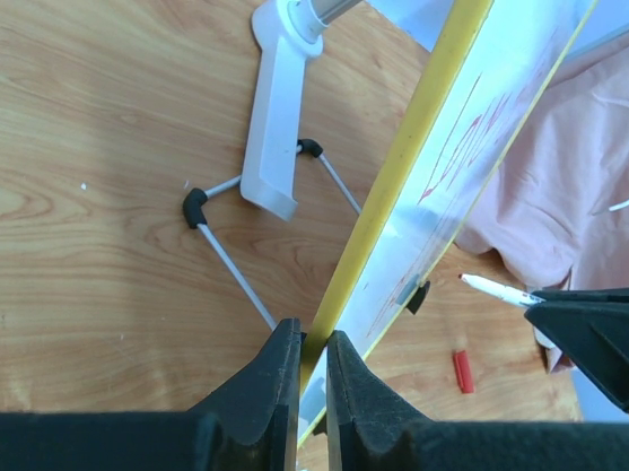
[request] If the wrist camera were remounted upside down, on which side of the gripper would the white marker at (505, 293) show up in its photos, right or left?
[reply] Left
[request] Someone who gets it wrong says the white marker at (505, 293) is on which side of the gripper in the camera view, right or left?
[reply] Left
